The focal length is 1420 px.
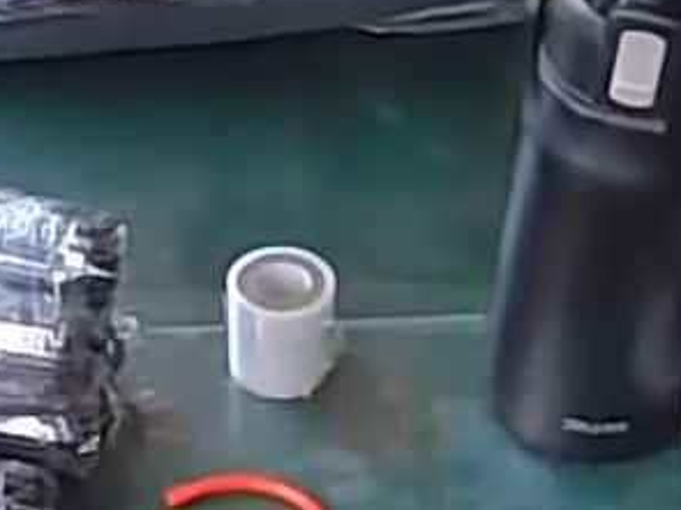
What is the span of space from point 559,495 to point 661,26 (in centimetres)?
22.7

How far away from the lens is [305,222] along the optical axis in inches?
30.03

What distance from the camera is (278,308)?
63.2 cm

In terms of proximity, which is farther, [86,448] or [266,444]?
[266,444]

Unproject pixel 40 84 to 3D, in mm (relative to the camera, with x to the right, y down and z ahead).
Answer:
(-176, -100, 836)

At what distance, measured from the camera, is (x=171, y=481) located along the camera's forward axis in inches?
24.53

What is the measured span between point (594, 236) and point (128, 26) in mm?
350

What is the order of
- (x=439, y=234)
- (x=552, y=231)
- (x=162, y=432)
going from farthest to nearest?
(x=439, y=234)
(x=162, y=432)
(x=552, y=231)

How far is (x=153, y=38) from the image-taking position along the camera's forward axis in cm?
81.1

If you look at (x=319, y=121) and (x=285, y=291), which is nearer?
(x=285, y=291)

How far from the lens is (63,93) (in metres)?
0.833

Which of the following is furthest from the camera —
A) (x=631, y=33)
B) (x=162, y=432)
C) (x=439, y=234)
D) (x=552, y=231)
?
(x=439, y=234)

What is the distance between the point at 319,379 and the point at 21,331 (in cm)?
17.1

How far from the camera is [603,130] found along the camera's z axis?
51.7cm

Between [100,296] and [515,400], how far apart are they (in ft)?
0.668

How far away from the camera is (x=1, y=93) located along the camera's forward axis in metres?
0.830

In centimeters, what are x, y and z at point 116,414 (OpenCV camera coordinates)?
(-9.9, 7.0, 62.6)

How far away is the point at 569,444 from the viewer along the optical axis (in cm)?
63.2

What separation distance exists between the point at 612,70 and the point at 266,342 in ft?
0.716

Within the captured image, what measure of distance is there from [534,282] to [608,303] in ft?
0.107

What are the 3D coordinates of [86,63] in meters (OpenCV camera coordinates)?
(-0.151, -0.114, 0.852)

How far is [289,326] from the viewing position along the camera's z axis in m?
0.631

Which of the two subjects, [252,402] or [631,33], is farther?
[252,402]
